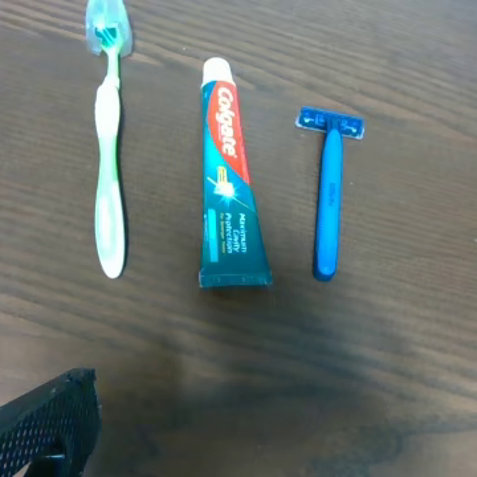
To point right at the blue razor, the image-frame shift for the gripper is up.
The left/right displacement of the blue razor relative to the tool tip is 29 mm right.
Distance from the claw tips to the toothpaste tube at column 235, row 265 is estimated at 114 mm.
Your fingertips get to the green toothbrush if you move the hand 114 mm left, 68 mm up and 217 mm forward.
To be level with the blue razor, the gripper must still advance 201 mm.
